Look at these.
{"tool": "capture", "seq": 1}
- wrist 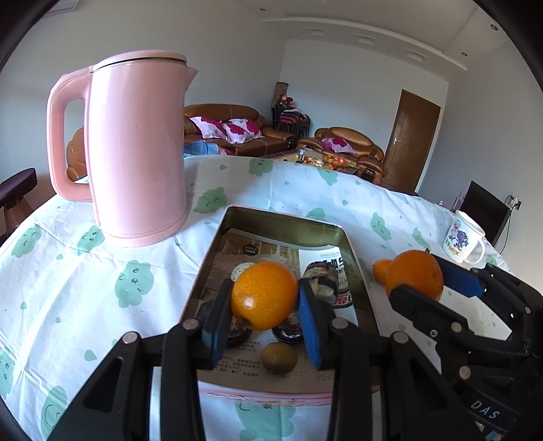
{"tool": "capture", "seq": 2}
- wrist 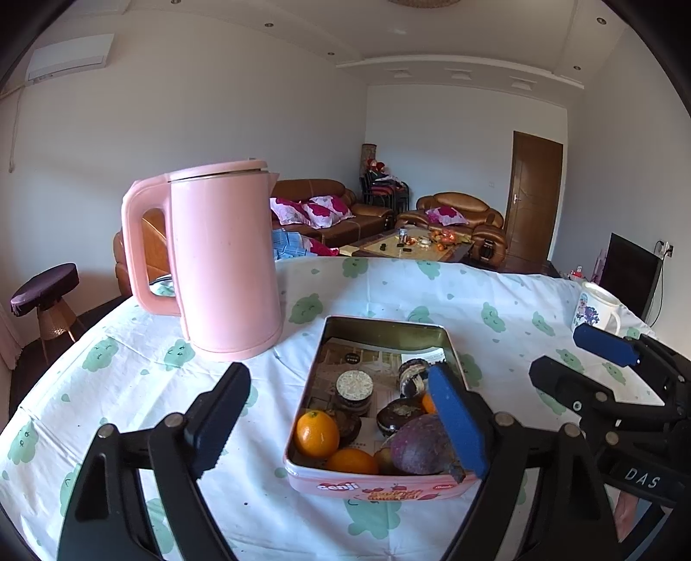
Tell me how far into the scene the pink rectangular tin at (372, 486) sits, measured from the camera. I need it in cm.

14.5

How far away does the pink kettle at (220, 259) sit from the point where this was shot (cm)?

25.5

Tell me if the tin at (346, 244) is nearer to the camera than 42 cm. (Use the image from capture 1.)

yes

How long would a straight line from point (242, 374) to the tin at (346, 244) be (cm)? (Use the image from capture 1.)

17.9

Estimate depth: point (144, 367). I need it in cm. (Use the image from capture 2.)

26.0

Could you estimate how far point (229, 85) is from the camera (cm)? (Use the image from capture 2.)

187.4

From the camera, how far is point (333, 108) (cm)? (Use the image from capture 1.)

350.2

